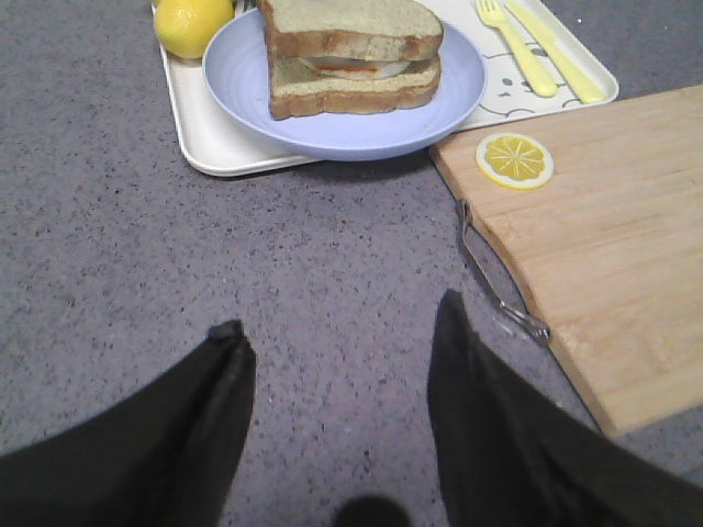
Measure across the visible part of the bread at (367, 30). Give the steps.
Real span ≈ 13.6 cm
Endpoints: (266, 30), (442, 30)
Apparent span = 442 - 266 = 176 px
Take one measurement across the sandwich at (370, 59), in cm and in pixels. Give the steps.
Real span ≈ 14.1 cm
Endpoints: (268, 59), (439, 59)
Apparent span = 439 - 268 = 171 px
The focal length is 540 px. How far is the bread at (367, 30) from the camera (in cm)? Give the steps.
Depth = focal length * real span / apparent span = 540 * 13.6 / 176 = 41.7 cm
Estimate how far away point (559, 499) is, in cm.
6.8
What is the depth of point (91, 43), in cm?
48.4
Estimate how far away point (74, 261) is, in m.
0.34
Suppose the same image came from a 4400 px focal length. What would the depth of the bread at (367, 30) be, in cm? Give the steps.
Depth = focal length * real span / apparent span = 4400 * 13.6 / 176 = 340.0 cm
